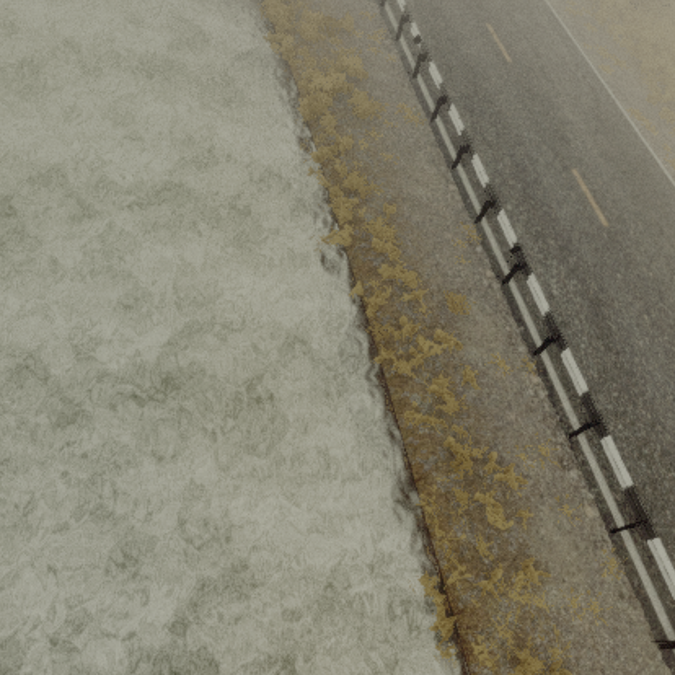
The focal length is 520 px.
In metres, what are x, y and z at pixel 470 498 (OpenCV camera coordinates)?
(2.63, 3.12, 10.09)

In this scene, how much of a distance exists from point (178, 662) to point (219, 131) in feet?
41.0

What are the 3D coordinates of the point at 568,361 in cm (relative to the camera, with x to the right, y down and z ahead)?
(506, 50, 1098)

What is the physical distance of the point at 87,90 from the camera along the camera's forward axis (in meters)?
14.9

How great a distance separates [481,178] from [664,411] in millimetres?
7300

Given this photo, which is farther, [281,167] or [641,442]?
[281,167]

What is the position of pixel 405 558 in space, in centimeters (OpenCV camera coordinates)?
(131, 412, 984)

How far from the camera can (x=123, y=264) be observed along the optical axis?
40.4ft

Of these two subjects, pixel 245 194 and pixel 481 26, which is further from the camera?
pixel 481 26

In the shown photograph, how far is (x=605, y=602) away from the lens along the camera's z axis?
9444mm

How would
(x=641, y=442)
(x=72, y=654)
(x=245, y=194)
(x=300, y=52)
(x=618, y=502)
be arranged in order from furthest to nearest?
(x=300, y=52) > (x=245, y=194) > (x=641, y=442) > (x=618, y=502) > (x=72, y=654)

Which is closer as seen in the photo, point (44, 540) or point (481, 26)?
point (44, 540)

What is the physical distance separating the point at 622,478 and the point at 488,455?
2.63 metres

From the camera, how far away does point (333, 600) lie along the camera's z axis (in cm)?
947

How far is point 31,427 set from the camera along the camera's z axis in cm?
1033

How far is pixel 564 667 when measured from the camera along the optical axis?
349 inches

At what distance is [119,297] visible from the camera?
1189 cm

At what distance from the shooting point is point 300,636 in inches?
361

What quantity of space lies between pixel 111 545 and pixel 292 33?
15.5 metres

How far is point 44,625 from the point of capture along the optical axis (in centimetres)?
887

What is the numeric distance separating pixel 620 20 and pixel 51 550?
2660cm

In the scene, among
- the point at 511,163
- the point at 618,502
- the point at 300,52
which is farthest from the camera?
the point at 300,52

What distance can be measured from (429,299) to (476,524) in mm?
5101
